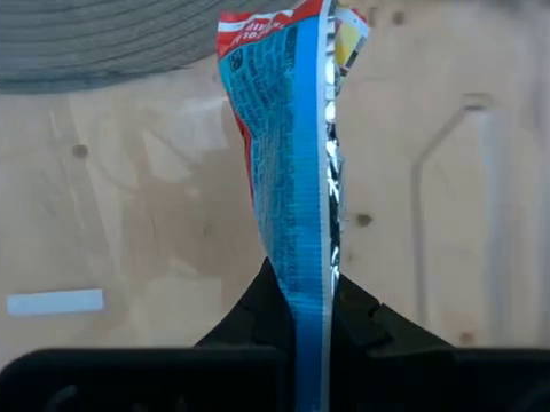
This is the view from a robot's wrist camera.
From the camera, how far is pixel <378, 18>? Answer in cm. 15.0 cm.
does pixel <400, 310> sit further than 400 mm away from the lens Nope.
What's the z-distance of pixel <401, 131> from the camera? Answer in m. 0.156 m.
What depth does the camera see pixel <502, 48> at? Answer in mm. 160 mm.
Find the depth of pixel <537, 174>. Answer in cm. 16.7 cm.
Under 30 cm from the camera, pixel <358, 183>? Yep.
